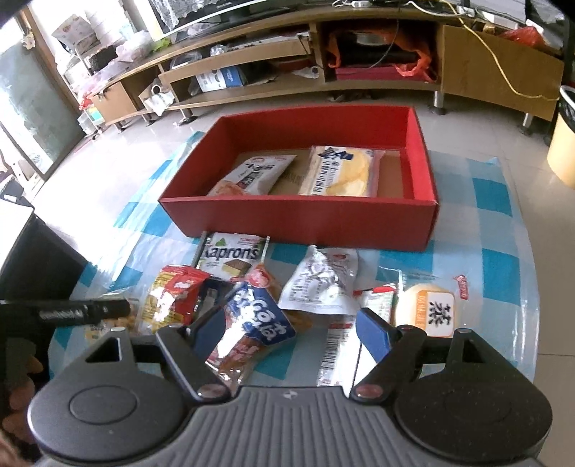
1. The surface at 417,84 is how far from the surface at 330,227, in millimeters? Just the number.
780
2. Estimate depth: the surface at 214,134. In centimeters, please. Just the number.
35.5
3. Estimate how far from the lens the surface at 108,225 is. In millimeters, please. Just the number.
928
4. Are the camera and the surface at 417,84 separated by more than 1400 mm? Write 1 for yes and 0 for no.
0
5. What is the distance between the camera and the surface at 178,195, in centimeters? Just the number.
30.1
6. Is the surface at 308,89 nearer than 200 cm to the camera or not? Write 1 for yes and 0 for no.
1
